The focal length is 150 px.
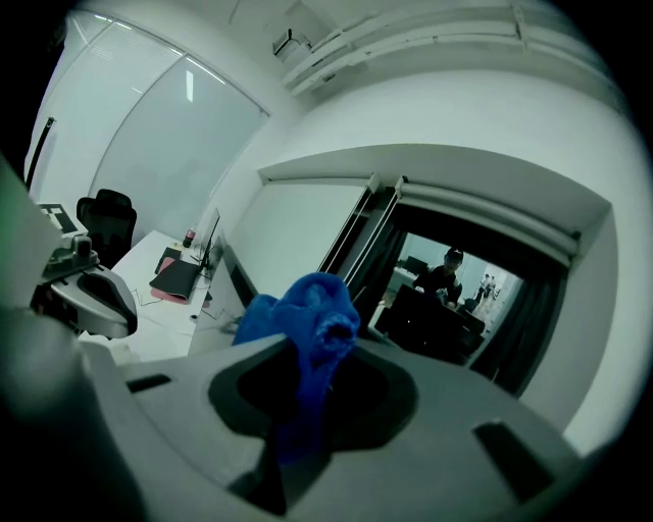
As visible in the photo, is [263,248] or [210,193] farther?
[210,193]

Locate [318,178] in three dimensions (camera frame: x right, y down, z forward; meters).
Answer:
(-0.005, -0.520, 0.924)

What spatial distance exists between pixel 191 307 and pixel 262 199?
3.680 feet

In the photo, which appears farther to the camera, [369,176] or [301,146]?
[301,146]

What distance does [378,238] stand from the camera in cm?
64.5

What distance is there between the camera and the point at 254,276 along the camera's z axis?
959 mm

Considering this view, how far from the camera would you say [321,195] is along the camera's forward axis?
2.727 ft

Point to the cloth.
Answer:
[308, 324]

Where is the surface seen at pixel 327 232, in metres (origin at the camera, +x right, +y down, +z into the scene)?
(0.034, -0.123, 0.702)

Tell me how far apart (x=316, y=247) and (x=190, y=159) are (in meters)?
1.478

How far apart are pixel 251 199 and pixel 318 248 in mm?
1231

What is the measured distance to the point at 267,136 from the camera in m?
1.340

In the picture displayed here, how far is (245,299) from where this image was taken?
174 mm

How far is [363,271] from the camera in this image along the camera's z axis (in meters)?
0.649

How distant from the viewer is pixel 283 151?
116.2 centimetres

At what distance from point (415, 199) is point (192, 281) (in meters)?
1.214

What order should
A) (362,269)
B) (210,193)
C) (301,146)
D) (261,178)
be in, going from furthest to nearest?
1. (261,178)
2. (210,193)
3. (301,146)
4. (362,269)

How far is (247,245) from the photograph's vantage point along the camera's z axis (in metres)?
1.197
